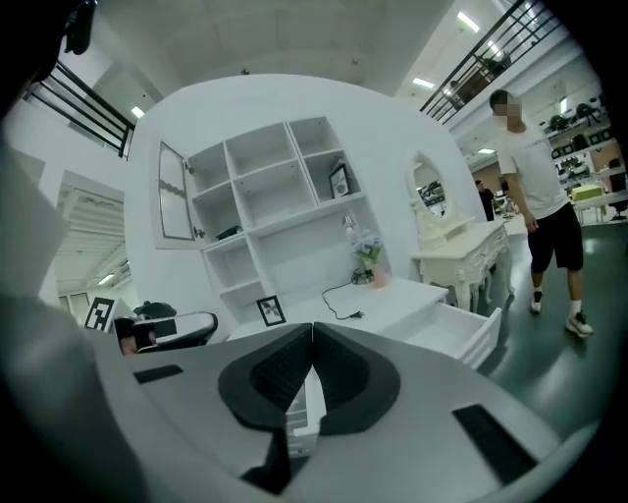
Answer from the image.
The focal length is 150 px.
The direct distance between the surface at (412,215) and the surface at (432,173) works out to 59 cm.
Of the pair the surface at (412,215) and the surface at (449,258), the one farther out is the surface at (412,215).
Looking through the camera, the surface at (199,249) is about 68 cm away.
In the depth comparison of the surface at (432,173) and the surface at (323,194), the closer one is the surface at (323,194).
